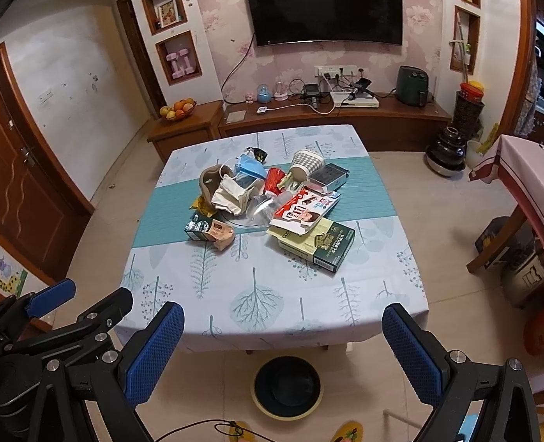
the table at (179,284) depth = 48 centimeters
measured distance pixel (467,182) to the table at (179,284) = 201 centimeters
camera-to-checked paper cup at (308,163) distance = 60 centimeters
pixel (187,186) distance to camera = 68 centimeters
pixel (204,199) depth (from camera) = 56 centimeters
camera distance pixel (332,65) minus pixel (287,220) = 108 centimeters
pixel (467,182) observed depth = 140 centimeters
pixel (242,229) depth from viewpoint = 54 centimeters
